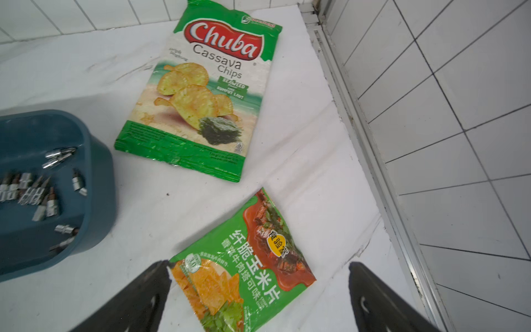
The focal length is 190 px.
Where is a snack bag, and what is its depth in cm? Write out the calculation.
Position in the image: (190, 123)
Endpoints: (153, 72), (260, 103)
Size in pixels = √((260 - 153)² + (103 - 72)²) = 111 px
True size ≈ 17.5 cm
Distance from the camera = focal length · true size / size in pixels = 190 · 17.5 / 111 = 30.0 cm
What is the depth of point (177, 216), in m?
0.26
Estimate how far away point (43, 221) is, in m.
0.24
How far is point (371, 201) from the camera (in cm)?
29.1
